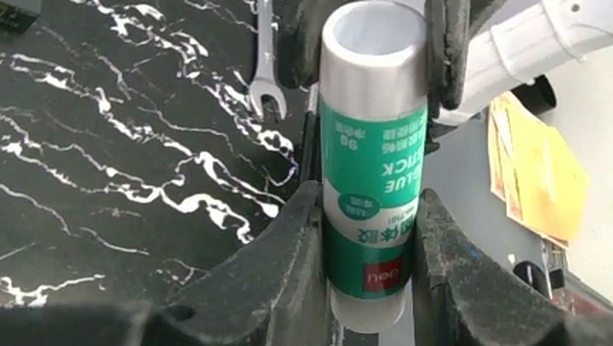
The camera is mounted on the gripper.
The z-distance from the camera to the spot at pixel (166, 19) is 581mm.
The camera is separated from the spot at pixel (115, 244) by 466mm.
From the viewpoint of this photo, the spot at pixel (249, 124) is 607mm away.
Seen from the camera, the spot at pixel (128, 99) lies at a depth of 520mm.
The distance separating the spot at pixel (128, 99) and the spot at pixel (166, 19) is roughly 105mm.
Judging by eye, the spot at pixel (510, 56) is 507mm from the camera.
From where the picture was taken, the spot at pixel (47, 265) is about 427mm away.
The image puts the spot at pixel (400, 333) at a depth of 643mm.
